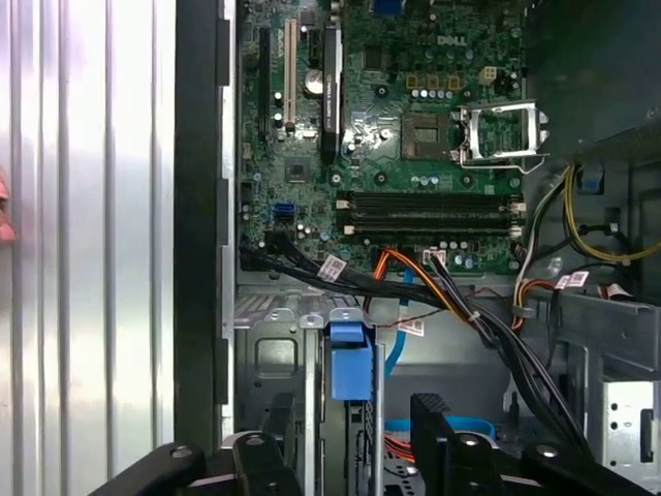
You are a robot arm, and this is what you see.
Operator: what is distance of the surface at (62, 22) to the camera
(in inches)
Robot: The depth is 14 inches.
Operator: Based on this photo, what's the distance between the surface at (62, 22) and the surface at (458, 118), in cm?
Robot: Close to 36 centimetres.
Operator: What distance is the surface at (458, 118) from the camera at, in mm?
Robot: It's roughly 353 millimetres from the lens.
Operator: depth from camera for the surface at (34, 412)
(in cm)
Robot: 36 centimetres.
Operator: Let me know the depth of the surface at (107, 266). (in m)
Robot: Around 0.36 metres.
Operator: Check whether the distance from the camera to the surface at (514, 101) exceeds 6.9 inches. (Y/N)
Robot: Y
